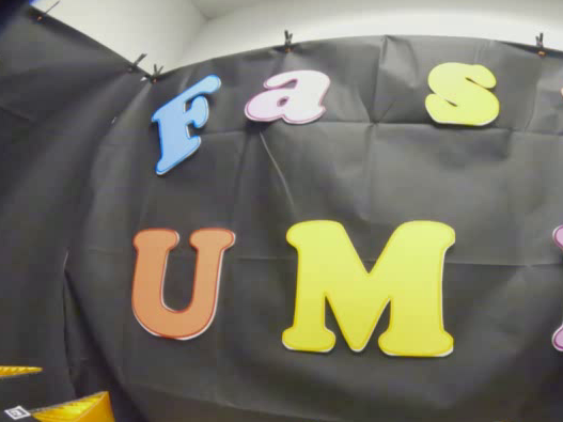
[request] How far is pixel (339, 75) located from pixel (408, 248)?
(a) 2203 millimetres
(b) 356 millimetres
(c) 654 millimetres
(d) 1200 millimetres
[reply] (c) 654 millimetres
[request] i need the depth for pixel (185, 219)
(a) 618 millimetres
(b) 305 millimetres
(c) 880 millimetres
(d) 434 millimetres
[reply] (c) 880 millimetres
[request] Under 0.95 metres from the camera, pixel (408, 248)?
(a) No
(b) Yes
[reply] (b) Yes
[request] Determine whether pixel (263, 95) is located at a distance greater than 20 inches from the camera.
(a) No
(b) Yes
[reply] (b) Yes
